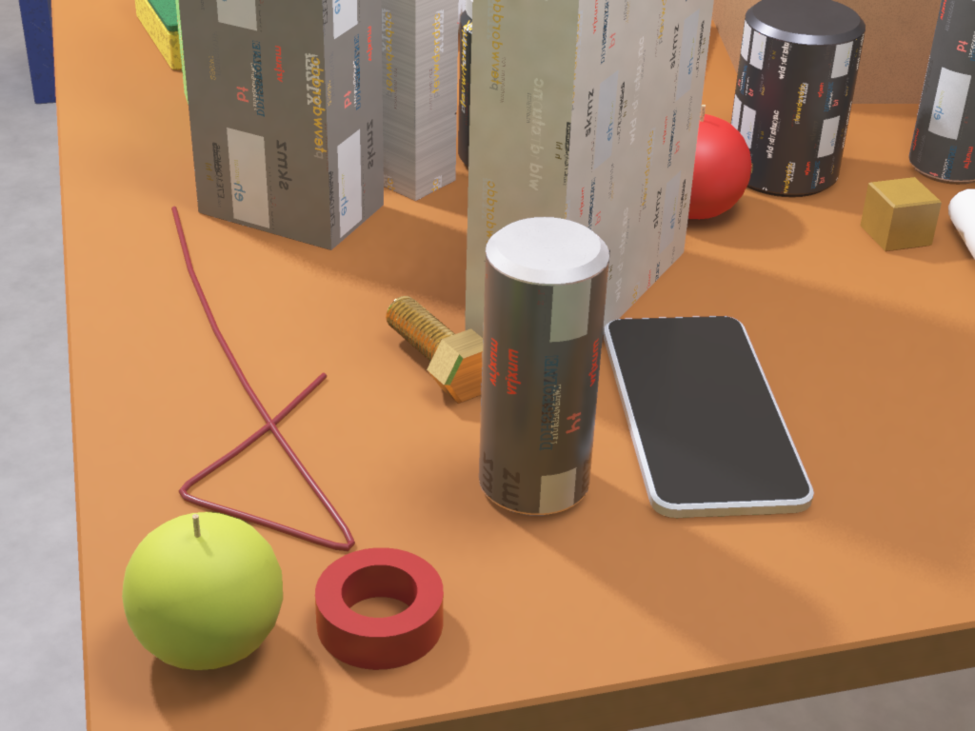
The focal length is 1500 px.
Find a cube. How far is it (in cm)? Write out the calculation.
Pixel: (900, 214)
Edge pixels: (862, 218), (939, 209)
Apparent size = √((939 − 862)² + (218 − 209)²) = 78 px
Real size ≈ 4.6 cm
Distance from the camera = focal length × real size / apparent size = 1500 × 4.6 / 78 = 88.5 cm
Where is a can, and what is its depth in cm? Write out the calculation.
Pixel: (796, 92)
Edge pixels: (735, 89), (851, 104)
Apparent size = √((851 − 735)² + (104 − 89)²) = 117 px
Real size ≈ 7.2 cm
Distance from the camera = focal length × real size / apparent size = 1500 × 7.2 / 117 = 92.3 cm
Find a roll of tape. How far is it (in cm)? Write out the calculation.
Pixel: (386, 633)
Edge pixels: (315, 608), (443, 608)
Apparent size = 443 − 315 = 128 px
Real size ≈ 5.3 cm
Distance from the camera = focal length × real size / apparent size = 1500 × 5.3 / 128 = 62.1 cm
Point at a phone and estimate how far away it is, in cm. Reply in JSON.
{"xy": [704, 419], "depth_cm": 75.0}
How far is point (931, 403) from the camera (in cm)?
78.1
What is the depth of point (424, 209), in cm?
93.5
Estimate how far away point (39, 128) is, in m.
3.04
